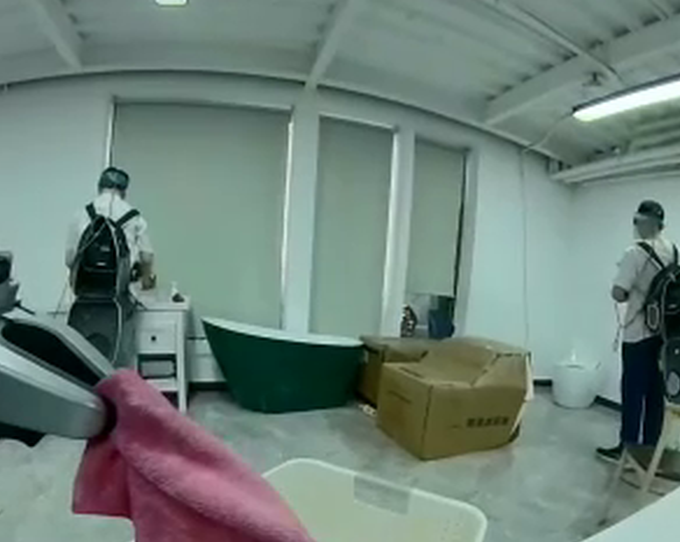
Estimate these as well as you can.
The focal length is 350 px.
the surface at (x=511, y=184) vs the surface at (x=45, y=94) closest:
the surface at (x=45, y=94)
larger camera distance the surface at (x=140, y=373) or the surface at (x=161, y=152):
the surface at (x=161, y=152)
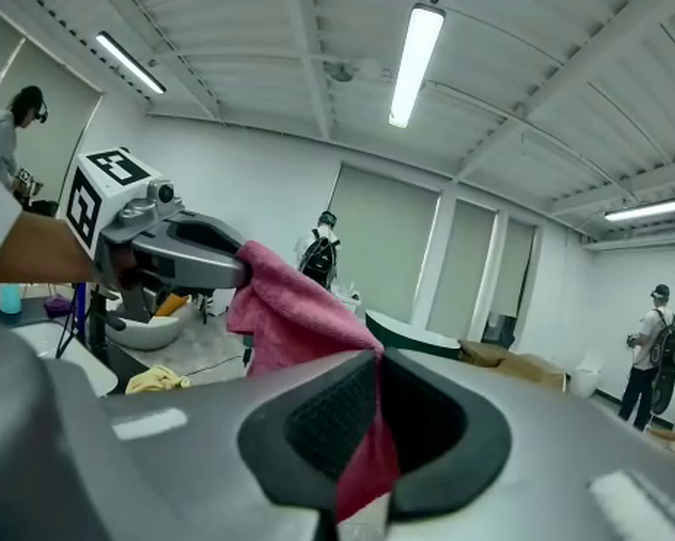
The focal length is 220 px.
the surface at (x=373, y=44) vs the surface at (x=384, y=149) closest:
the surface at (x=373, y=44)
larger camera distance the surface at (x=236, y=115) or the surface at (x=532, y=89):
the surface at (x=236, y=115)
